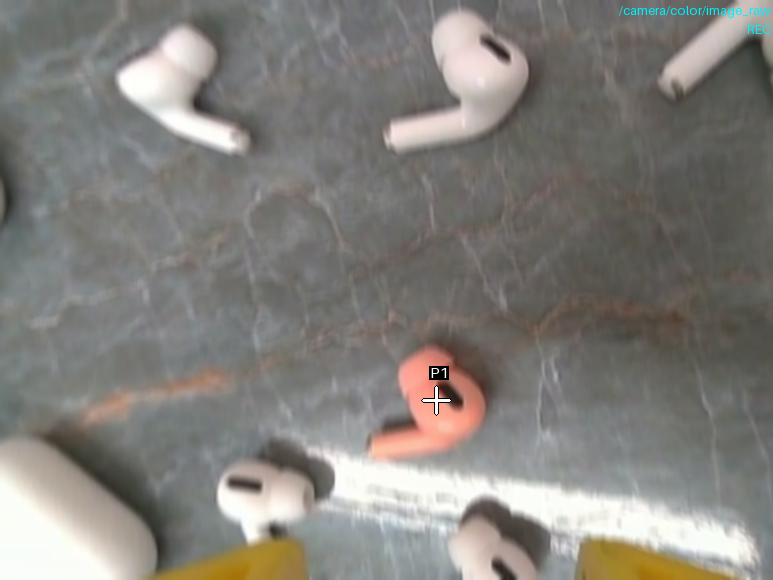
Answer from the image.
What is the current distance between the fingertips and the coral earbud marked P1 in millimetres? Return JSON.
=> {"value_mm": 49}
